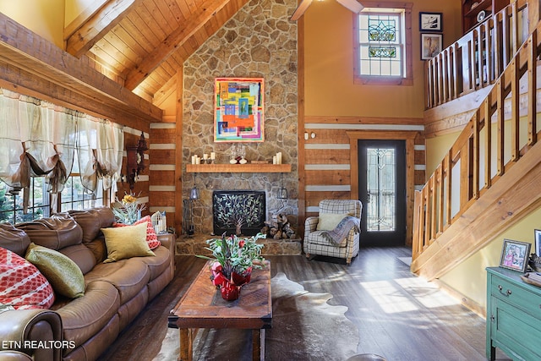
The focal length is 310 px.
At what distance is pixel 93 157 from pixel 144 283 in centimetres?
194

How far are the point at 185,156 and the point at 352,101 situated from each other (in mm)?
3416

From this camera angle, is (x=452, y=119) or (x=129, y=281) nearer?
(x=129, y=281)

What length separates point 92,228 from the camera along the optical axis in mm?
3318

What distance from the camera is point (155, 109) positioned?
5.62 m

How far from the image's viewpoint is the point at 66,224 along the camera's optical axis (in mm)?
2959

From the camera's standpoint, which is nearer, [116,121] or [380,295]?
[380,295]

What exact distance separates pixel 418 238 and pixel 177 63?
16.7ft

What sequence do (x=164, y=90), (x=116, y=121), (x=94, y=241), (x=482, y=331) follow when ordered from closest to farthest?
(x=482, y=331), (x=94, y=241), (x=116, y=121), (x=164, y=90)

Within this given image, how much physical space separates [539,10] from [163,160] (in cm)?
585

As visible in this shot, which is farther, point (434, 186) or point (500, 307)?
point (434, 186)

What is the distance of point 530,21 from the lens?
3.54m

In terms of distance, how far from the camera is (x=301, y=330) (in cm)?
275

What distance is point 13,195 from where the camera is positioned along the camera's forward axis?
2.98m

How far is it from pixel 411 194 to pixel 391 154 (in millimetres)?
877

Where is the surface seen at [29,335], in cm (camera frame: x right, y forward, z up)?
(-121, 156, -77)

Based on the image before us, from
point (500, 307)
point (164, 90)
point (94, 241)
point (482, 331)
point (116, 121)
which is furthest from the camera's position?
point (164, 90)

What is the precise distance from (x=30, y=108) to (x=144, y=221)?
5.32ft

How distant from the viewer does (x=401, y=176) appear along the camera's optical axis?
616 cm

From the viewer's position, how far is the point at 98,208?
3703 millimetres

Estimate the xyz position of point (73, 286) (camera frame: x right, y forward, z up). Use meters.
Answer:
(-1.46, 2.31, -0.78)

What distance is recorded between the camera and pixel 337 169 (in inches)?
239

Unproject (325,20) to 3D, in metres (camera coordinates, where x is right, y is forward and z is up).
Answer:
(1.06, 6.05, 3.10)
